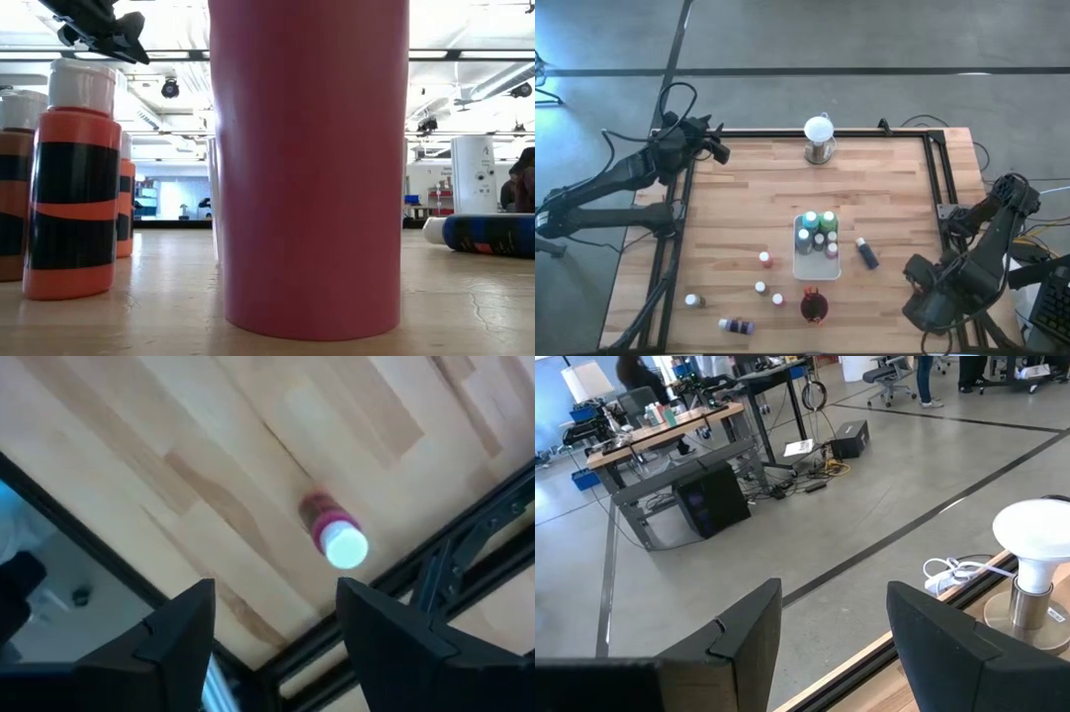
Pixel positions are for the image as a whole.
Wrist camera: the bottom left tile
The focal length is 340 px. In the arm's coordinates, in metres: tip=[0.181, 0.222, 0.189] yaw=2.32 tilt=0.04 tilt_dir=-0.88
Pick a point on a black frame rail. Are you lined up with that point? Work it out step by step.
Black frame rail: at (459, 551)
Spot straight below the gripper: (274, 480)
Error right in the picture: about 0.155 m
Error up in the picture: about -0.052 m
Picture right, in the arm's axes = (cos(yaw), sin(yaw)) = (cos(2.32), sin(2.32)) = (-0.681, 0.732)
Picture up, in the arm's axes = (-sin(yaw), cos(yaw)) = (-0.732, -0.681)
Move = error right * picture right + error up * picture up = 0.155 * (-0.681, 0.732) + (-0.052) * (-0.732, -0.681) = (-0.067, 0.149) m
Goal = tip + move = (0.181, 0.222) + (-0.067, 0.149) = (0.114, 0.371) m
Distance to move = sqrt((-0.067)^2 + 0.149^2) = 0.163 m
Lined up (within 0.02 m)? 0.163 >= 0.02, so no
